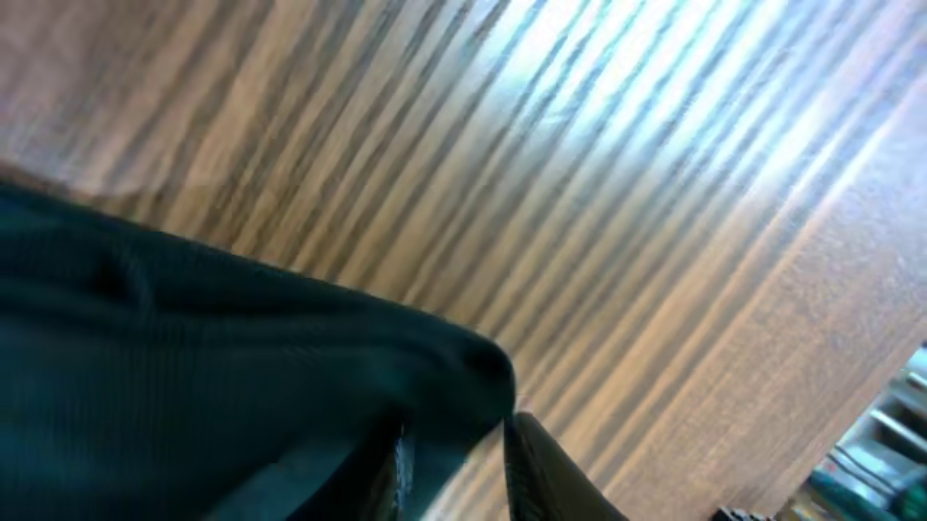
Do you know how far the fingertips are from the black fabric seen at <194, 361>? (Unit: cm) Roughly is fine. 5 centimeters in a straight line.
